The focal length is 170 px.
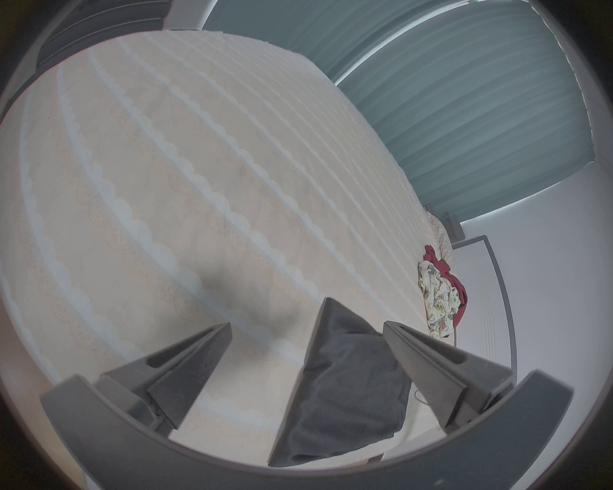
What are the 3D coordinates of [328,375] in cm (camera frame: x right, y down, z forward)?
(2.5, 14.4, 15.3)

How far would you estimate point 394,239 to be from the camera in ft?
1.444

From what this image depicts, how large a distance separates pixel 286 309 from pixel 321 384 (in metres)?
0.091

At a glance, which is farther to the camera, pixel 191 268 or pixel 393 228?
pixel 393 228

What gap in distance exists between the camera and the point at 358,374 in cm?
17.8

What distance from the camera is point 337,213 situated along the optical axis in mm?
288

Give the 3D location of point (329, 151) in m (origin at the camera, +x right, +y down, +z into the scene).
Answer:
(0.055, -0.219, 0.352)

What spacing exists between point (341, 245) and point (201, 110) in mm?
296

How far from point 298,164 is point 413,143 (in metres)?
1.417

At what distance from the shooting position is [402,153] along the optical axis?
3.903 ft

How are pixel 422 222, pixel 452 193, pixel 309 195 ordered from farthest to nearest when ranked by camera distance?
pixel 452 193 > pixel 422 222 > pixel 309 195

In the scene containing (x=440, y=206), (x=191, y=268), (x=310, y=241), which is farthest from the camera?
(x=440, y=206)

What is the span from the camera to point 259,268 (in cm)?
16.6

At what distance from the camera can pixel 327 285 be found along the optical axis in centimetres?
22.1

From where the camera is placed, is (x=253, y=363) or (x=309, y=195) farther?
(x=309, y=195)

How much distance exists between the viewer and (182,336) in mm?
101

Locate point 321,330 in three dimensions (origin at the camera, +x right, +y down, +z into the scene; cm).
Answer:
(1.8, 9.9, 17.9)

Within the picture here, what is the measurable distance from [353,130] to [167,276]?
719mm

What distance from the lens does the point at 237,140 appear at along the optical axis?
0.635 ft

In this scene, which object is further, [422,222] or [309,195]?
[422,222]

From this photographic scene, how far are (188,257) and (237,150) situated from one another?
0.494 feet

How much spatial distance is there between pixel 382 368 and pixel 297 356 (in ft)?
0.510

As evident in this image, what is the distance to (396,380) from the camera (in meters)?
0.221
